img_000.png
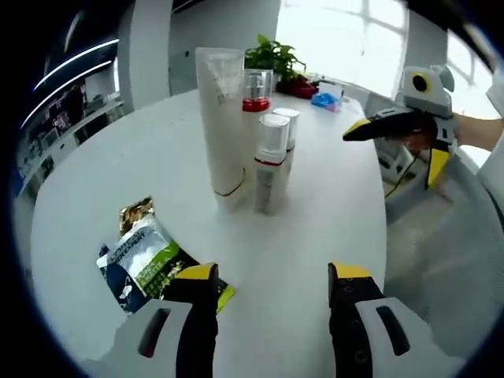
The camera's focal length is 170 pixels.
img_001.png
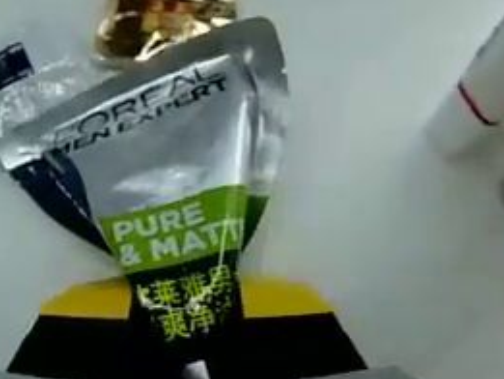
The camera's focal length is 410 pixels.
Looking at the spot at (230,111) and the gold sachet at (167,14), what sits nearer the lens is the spot at (230,111).
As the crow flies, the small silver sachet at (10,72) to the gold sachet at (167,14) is 78mm.
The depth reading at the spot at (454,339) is 143mm.
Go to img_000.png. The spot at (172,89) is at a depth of 2330mm.
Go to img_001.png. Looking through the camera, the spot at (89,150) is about 121mm away.
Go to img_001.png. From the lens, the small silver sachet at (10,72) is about 146mm away.
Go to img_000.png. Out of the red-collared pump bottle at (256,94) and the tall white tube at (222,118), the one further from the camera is the red-collared pump bottle.
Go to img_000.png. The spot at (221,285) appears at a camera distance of 143mm.
